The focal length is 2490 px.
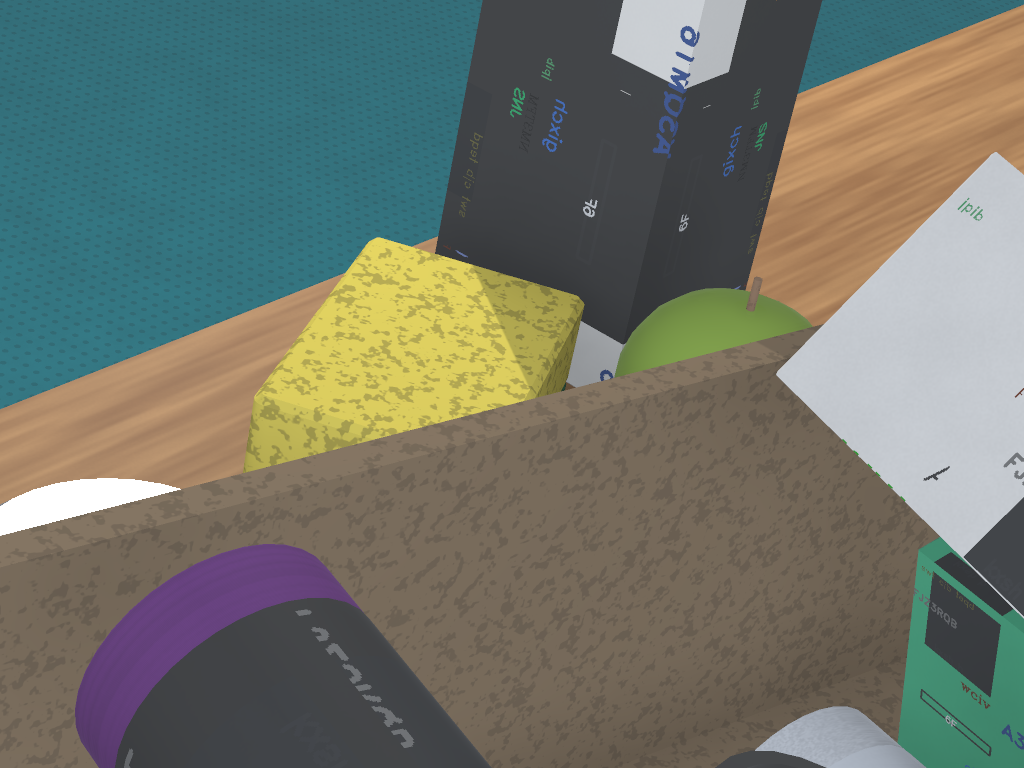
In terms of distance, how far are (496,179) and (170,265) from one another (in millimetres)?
1654

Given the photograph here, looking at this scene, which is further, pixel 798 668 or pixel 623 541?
pixel 798 668

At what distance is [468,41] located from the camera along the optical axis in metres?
2.972

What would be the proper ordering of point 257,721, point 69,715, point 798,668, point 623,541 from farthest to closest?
point 798,668
point 623,541
point 69,715
point 257,721

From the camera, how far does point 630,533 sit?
1.895 feet

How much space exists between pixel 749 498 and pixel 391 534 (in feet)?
0.368

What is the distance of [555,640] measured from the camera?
0.582 meters

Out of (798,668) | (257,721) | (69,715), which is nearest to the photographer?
(257,721)

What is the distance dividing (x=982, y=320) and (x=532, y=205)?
10.84 inches

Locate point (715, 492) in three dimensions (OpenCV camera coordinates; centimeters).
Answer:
(4.8, 2.6, 59.0)

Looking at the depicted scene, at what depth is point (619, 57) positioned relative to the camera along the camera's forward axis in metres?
0.732

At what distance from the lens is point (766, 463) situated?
1.958 ft

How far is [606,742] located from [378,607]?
0.350ft

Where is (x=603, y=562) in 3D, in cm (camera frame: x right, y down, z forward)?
(2.1, 4.1, 57.7)

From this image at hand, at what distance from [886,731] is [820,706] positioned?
1.8 centimetres

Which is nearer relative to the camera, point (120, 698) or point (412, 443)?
point (120, 698)

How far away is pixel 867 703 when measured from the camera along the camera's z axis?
0.668 meters

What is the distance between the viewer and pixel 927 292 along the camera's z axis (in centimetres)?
52.3

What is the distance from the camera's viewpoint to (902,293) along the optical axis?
0.525 metres

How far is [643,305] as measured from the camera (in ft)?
2.508

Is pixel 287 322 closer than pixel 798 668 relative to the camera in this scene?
No

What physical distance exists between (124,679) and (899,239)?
54.1cm

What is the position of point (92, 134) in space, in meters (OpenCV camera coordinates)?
(-0.437, -0.260, 2.598)
